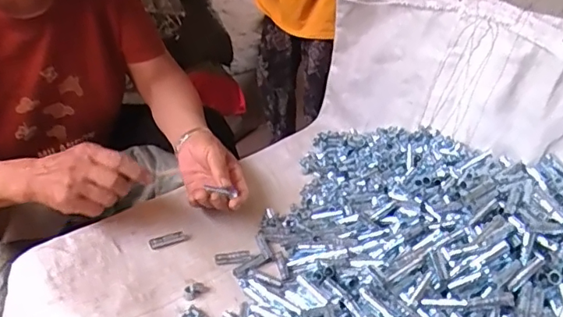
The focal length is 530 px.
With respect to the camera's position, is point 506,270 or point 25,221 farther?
point 25,221

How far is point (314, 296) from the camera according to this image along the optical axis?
553 millimetres

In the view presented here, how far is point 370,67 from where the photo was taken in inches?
29.99

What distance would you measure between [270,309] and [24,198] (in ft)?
1.013

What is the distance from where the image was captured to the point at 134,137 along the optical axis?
0.863m

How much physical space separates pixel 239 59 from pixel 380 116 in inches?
68.81

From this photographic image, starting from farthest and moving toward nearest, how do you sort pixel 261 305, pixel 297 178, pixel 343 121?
pixel 343 121
pixel 297 178
pixel 261 305

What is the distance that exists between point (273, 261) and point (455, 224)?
212mm

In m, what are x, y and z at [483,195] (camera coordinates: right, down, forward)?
(0.219, 0.040, 0.574)

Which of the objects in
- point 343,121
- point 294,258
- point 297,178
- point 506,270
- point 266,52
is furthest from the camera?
point 266,52

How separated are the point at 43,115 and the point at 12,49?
10.3 centimetres

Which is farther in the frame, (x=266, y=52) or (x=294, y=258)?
(x=266, y=52)

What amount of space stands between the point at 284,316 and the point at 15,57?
0.486 metres

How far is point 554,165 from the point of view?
1.984 ft

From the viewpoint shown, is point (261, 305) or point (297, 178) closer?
point (261, 305)

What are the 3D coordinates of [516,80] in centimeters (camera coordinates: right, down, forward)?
(27.0, -9.0, 60.5)

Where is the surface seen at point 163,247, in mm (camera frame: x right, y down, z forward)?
(-140, 105, 624)

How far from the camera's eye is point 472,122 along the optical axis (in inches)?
26.33

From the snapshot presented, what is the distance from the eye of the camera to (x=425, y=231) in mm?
592

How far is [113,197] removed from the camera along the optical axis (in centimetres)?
59.9

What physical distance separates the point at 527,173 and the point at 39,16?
0.642 m

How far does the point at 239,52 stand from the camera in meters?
2.458

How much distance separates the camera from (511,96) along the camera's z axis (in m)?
0.617
